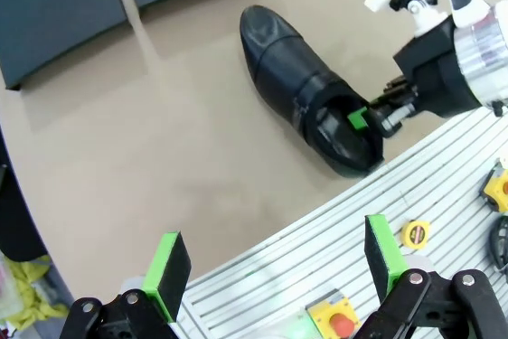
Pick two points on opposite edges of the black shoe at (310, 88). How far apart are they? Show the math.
Actual size ≈ 8.5 cm
Opposite edges: (283, 116), (329, 69)
Size in pixels = √((329 - 283)² + (116 - 69)²) = 66 px
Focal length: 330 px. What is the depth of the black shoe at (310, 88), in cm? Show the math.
Depth = focal length · actual size / size in pixels = 330 · 8.5 / 66 = 42.5 cm
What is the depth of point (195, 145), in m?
0.459
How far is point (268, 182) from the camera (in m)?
0.467
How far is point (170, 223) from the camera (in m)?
0.437
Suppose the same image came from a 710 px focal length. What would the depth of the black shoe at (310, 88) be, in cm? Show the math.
Depth = focal length · actual size / size in pixels = 710 · 8.5 / 66 = 91.4 cm
